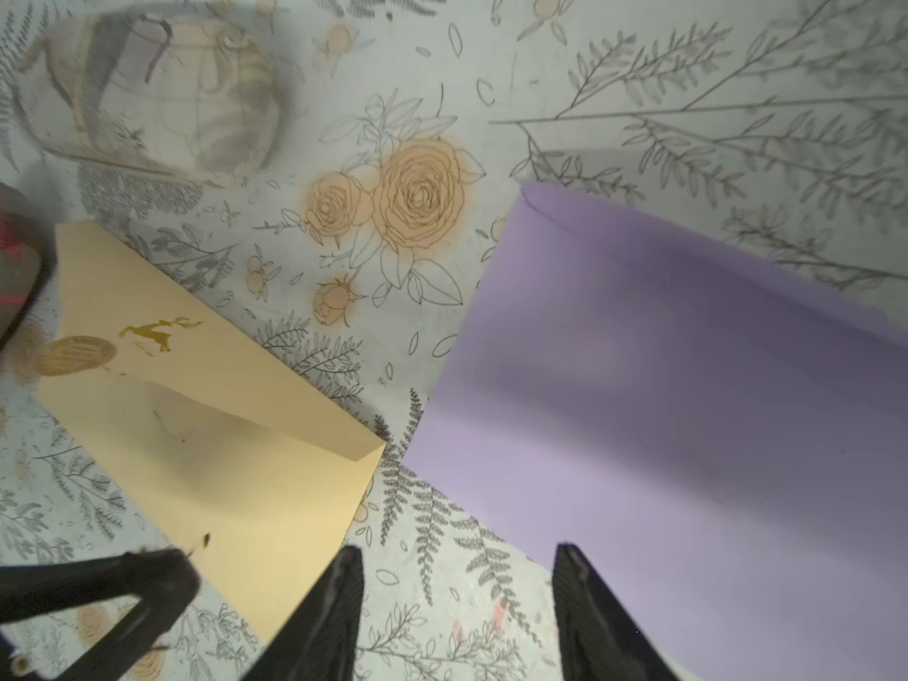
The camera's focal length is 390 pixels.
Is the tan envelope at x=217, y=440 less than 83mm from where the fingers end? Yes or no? No
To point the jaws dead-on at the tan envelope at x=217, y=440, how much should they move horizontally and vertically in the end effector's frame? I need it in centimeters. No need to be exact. 12cm to the left / 4cm down
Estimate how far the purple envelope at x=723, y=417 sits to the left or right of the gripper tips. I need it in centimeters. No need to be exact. 8cm to the right
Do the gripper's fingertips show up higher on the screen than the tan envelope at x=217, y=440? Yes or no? No
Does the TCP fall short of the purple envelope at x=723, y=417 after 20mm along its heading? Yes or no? Yes
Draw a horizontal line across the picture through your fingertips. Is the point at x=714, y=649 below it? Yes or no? Yes
